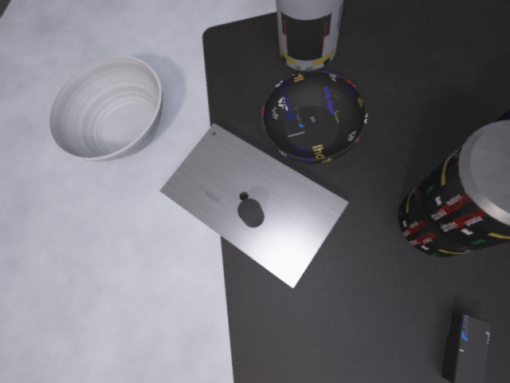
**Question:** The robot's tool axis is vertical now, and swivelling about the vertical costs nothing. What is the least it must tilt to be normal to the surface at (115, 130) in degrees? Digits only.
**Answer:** 0

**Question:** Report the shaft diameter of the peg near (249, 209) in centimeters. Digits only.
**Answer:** 2.1

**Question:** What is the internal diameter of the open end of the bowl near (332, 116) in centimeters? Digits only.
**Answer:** 9.9

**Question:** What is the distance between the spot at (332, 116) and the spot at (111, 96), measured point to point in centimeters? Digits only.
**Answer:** 26.2

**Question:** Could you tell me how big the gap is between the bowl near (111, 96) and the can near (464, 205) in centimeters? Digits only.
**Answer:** 24.7

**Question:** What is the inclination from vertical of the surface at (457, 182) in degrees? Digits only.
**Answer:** 1

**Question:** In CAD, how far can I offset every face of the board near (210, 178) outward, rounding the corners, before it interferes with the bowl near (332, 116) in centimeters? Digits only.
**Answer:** 0.7

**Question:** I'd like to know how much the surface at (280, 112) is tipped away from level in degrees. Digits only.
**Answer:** 36

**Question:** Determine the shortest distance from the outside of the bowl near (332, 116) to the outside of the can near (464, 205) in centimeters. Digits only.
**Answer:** 6.4

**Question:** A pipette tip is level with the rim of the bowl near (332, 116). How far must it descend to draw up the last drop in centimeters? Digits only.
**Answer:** 2.8

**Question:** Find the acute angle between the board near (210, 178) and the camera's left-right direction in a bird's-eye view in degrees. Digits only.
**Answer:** 36

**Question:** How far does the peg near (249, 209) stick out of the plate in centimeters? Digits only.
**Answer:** 2.5

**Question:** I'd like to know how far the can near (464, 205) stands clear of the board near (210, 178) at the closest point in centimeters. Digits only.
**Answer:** 4.6

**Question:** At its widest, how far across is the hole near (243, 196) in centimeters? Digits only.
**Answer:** 0.9

